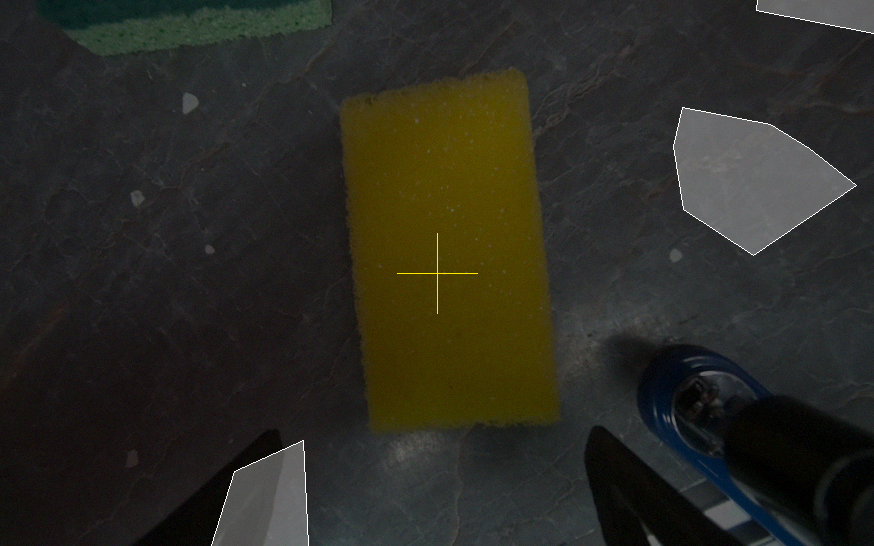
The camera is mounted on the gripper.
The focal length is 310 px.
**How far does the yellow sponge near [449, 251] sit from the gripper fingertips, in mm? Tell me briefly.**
approx 61 millimeters

